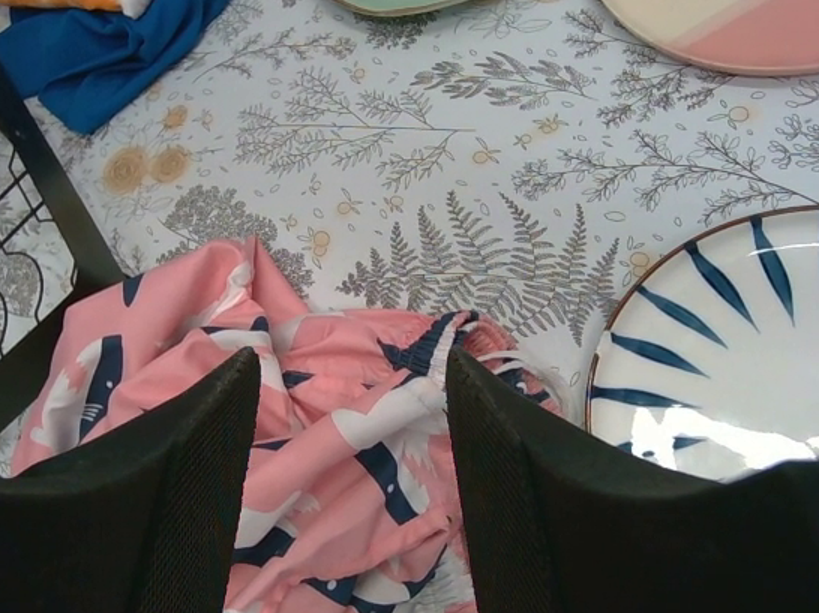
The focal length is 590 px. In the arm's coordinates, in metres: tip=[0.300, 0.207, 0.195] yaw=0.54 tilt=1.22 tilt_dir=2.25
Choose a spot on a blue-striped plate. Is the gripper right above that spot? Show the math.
Blue-striped plate: at (713, 375)
Going straight down, the gripper lands at: (471, 423)
Offset right in the image ≈ 0.114 m
Offset up in the image ≈ 0.018 m
Image right, in the arm's axes = (cos(yaw), sin(yaw)) = (cos(0.54), sin(0.54)) = (0.858, 0.514)
Image up, in the arm's axes = (-sin(yaw), cos(yaw)) = (-0.514, 0.858)
Move = offset right × image right + offset up × image up = 0.114 × (0.858, 0.514) + 0.018 × (-0.514, 0.858) = (0.089, 0.074) m
Goal = tip + move = (0.300, 0.207) + (0.089, 0.074) = (0.389, 0.281) m
Length of the move = √(0.089² + 0.074²) = 0.116 m
Lined up (within 0.02 m)? 0.116 ≥ 0.02, so no
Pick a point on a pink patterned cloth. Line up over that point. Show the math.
Pink patterned cloth: at (350, 544)
Going straight down, the gripper lands at: (471, 423)
Offset right in the image ≈ -0.044 m
Offset up in the image ≈ -0.055 m
Image right, in the arm's axes = (cos(yaw), sin(yaw)) = (cos(0.54), sin(0.54)) = (0.858, 0.514)
Image up, in the arm's axes = (-sin(yaw), cos(yaw)) = (-0.514, 0.858)
Move = offset right × image right + offset up × image up = -0.044 × (0.858, 0.514) + (-0.055) × (-0.514, 0.858) = (-0.009, -0.070) m
Goal = tip + move = (0.300, 0.207) + (-0.009, -0.070) = (0.291, 0.137) m
Length of the move = √((-0.009)² + (-0.070)²) = 0.071 m
Lined up before moving (within 0.02 m)? 0.071 ≥ 0.02, so no
